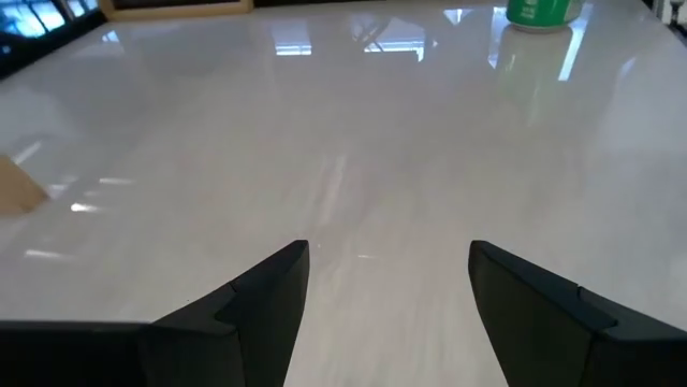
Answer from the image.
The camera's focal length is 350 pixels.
more distant of the spot at column 84, row 26 / the spot at column 150, row 268 = the spot at column 84, row 26
the spot at column 631, row 76 depth (from camera) = 265 millimeters
proximity winner the spot at column 169, row 100 vs the spot at column 506, row 163 = the spot at column 506, row 163
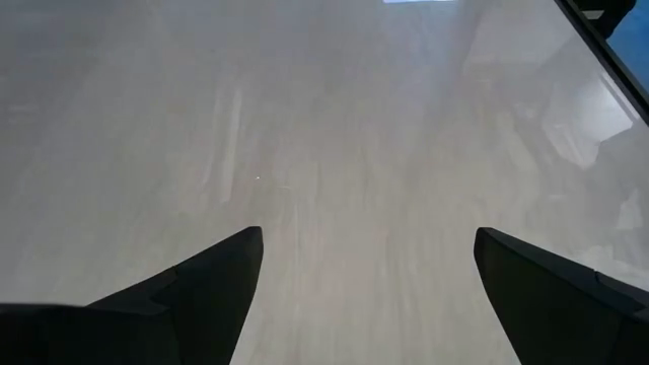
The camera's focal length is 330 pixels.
more distant of the spot at column 327, row 262 / the spot at column 17, row 49 = the spot at column 17, row 49
the spot at column 469, row 347 depth (from camera) = 162 millimeters
proximity winner the spot at column 607, row 159 vs the spot at column 302, row 319 = the spot at column 302, row 319
